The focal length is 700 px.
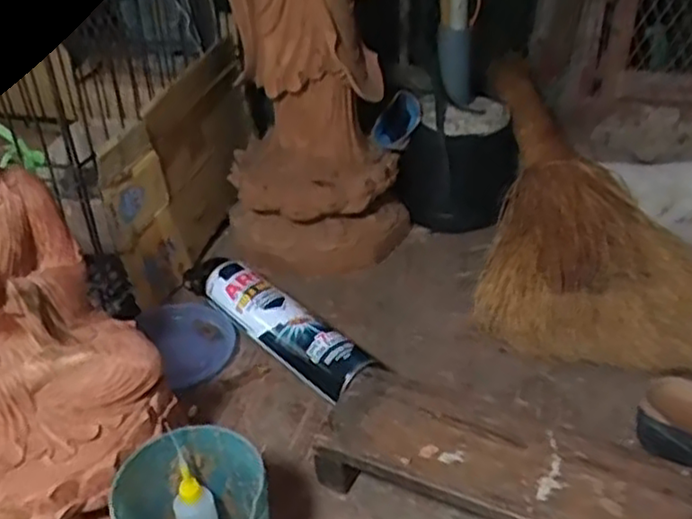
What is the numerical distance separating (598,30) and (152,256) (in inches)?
24.50

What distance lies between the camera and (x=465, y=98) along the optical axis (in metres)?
0.881

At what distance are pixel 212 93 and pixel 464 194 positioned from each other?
351 millimetres

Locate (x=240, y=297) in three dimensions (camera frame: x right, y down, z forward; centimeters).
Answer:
(-11.6, 4.2, 77.7)

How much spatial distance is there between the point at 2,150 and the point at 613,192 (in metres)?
0.653

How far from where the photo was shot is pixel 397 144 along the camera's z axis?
90.2 centimetres

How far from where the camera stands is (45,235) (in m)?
0.555

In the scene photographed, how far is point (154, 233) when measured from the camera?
815 millimetres

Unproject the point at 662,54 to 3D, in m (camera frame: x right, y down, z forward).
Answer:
(0.377, -0.244, 0.838)

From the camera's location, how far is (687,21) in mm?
772

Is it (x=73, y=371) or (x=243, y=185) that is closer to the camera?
(x=73, y=371)

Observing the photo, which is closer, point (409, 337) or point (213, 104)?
point (409, 337)

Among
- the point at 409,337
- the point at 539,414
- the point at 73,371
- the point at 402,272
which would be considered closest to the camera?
the point at 73,371

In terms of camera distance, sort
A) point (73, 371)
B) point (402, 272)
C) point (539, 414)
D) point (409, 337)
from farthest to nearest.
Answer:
point (402, 272) → point (409, 337) → point (539, 414) → point (73, 371)

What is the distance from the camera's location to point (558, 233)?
784mm

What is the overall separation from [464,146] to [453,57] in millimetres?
120

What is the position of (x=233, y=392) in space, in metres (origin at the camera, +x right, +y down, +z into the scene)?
(-0.117, 0.139, 0.733)

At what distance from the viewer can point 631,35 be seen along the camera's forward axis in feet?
2.865

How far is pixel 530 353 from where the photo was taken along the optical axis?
75.2 centimetres

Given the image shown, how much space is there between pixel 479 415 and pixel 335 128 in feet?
1.350

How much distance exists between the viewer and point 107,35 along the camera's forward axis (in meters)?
1.075

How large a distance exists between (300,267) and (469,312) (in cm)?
21.5

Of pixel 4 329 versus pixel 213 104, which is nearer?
pixel 4 329
